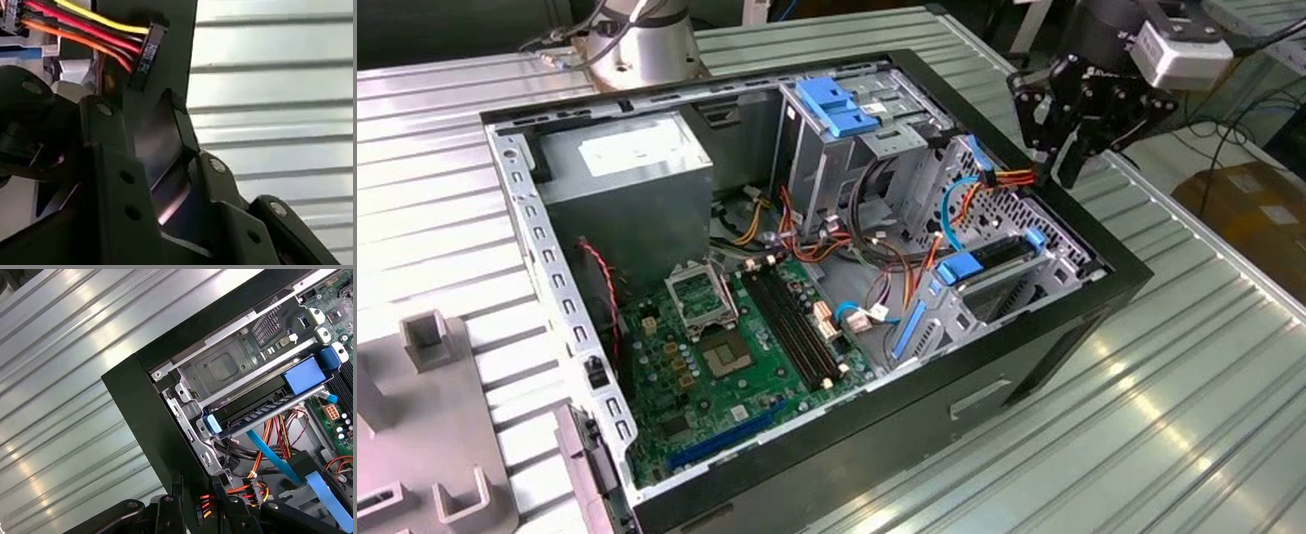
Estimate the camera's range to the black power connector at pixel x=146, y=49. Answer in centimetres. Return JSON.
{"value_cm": 14.8}
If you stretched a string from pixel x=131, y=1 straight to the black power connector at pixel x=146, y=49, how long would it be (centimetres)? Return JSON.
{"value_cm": 1.9}
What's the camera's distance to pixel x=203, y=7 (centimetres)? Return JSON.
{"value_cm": 34.8}
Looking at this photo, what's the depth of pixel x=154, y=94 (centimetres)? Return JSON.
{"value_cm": 17.5}
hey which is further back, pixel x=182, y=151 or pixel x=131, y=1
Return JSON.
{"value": "pixel x=131, y=1"}
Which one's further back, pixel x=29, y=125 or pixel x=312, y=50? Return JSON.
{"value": "pixel x=312, y=50"}
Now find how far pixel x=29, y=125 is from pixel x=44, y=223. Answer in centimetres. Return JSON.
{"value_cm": 3.0}
